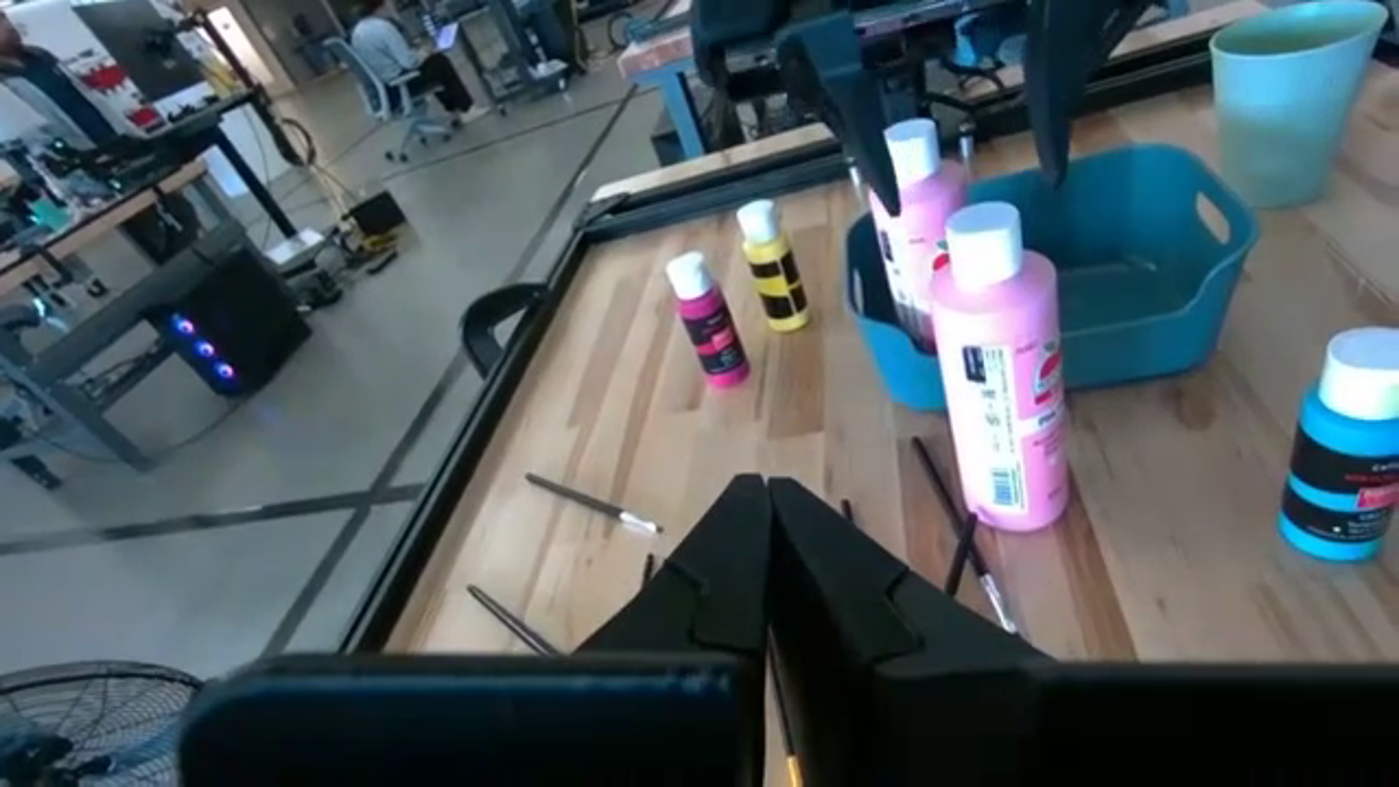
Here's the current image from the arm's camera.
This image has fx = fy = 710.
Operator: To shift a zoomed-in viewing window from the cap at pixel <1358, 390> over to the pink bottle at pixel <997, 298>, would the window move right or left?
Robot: Left
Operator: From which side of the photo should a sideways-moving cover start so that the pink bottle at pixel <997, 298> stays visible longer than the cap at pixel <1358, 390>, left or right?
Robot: Right
